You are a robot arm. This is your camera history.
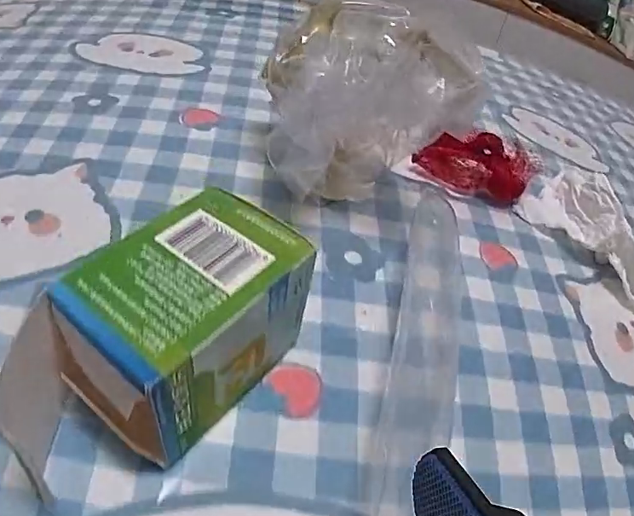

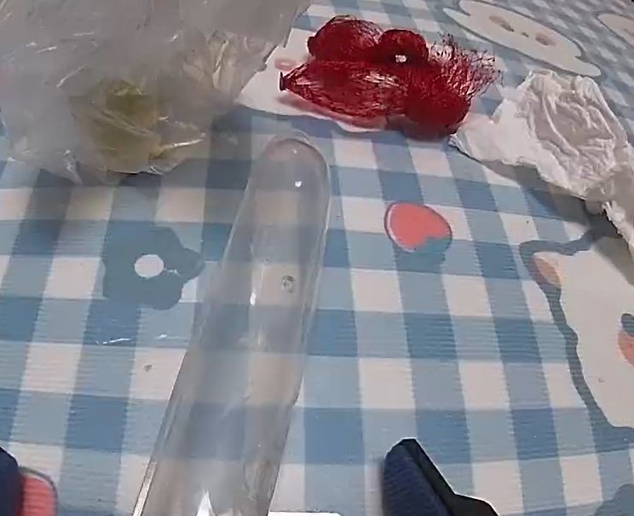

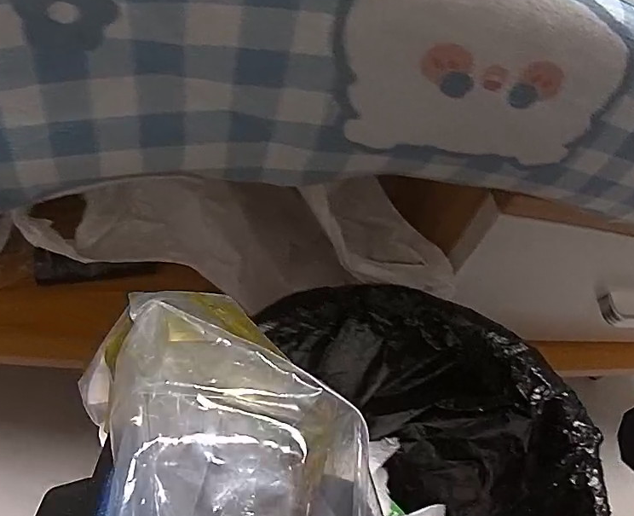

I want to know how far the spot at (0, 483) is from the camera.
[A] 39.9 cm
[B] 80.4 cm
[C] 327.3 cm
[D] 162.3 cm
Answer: [A]
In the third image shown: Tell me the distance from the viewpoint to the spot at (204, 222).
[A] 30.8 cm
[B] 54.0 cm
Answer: [A]
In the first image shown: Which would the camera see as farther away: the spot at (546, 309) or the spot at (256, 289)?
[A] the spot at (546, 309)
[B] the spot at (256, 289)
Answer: [A]
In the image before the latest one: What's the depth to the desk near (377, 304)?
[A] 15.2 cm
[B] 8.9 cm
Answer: [A]
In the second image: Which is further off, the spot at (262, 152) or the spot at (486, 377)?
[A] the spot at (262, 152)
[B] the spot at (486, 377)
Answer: [A]
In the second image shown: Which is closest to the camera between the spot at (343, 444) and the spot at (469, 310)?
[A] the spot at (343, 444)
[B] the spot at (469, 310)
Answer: [A]
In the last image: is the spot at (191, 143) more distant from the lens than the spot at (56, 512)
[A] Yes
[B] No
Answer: [A]
